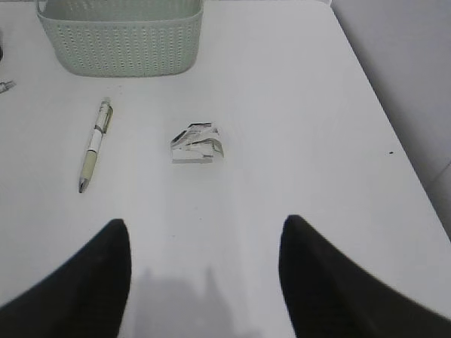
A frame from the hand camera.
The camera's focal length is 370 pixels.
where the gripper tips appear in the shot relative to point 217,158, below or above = below
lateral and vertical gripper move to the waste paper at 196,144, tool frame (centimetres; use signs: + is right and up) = -0.7, -7.9
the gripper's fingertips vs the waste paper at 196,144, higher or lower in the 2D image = lower
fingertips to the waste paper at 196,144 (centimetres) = 30.8
